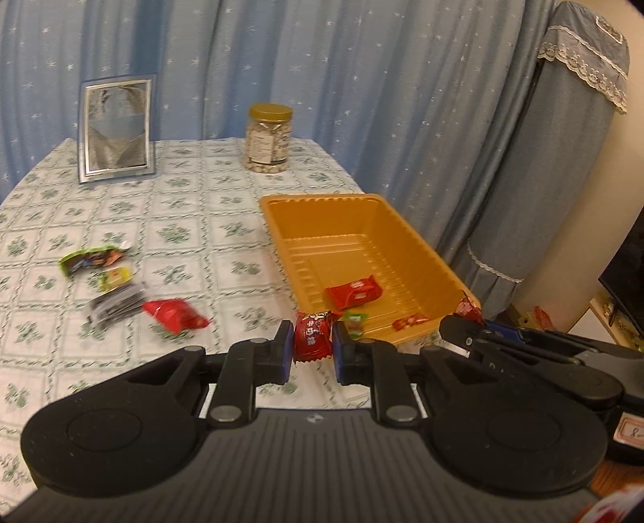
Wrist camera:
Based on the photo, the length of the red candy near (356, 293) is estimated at 62 mm.
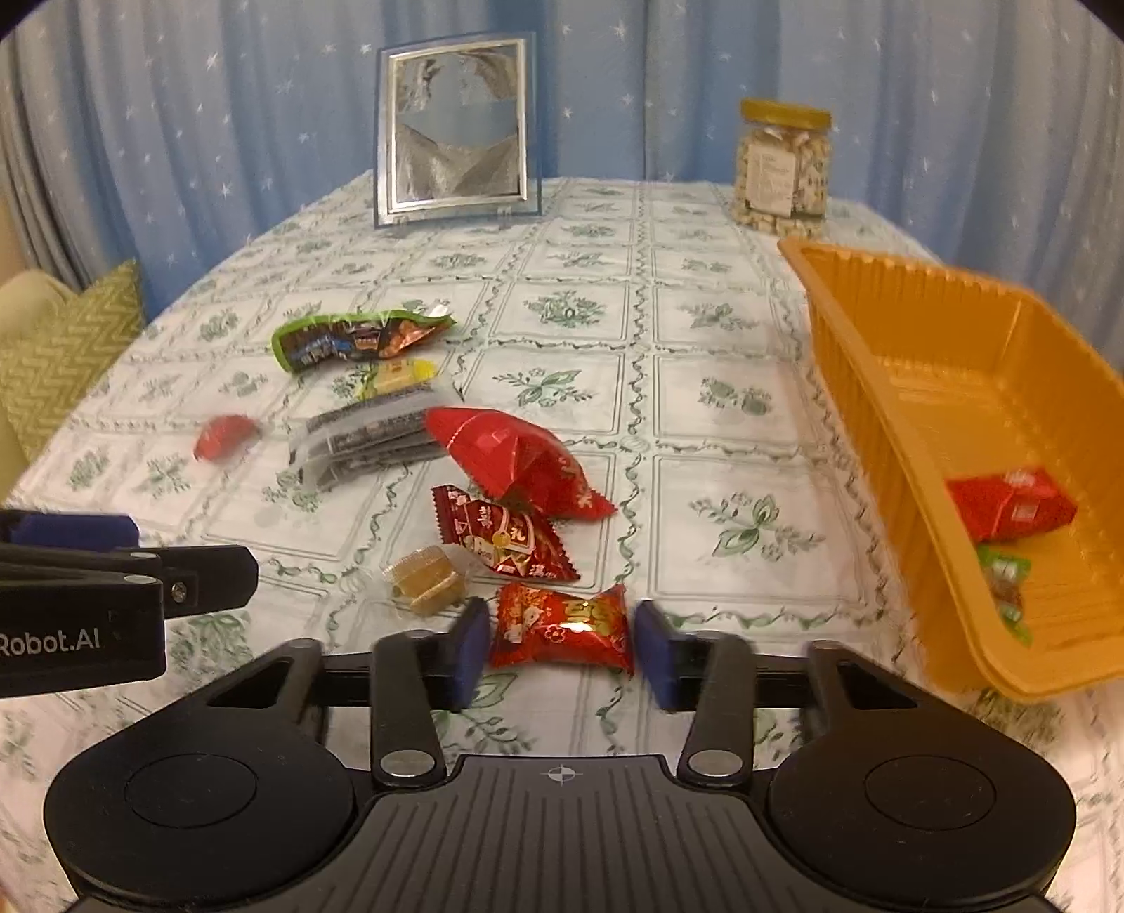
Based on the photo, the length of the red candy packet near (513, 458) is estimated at 73 mm.
